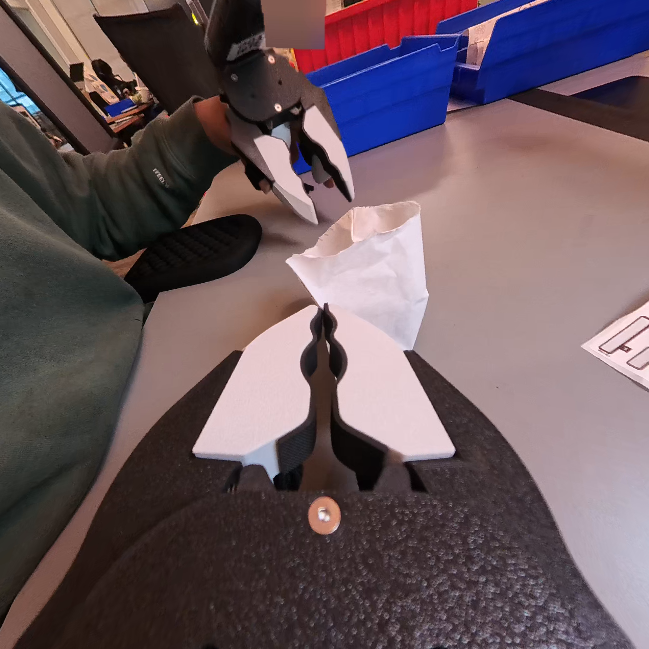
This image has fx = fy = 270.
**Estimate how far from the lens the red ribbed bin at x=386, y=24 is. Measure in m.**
0.573 m

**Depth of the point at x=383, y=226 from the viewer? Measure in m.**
0.147 m

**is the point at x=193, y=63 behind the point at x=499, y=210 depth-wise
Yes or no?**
yes

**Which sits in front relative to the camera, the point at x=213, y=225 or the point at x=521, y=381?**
the point at x=521, y=381

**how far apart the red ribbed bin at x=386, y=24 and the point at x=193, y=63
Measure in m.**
0.790 m

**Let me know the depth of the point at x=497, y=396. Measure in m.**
0.158 m

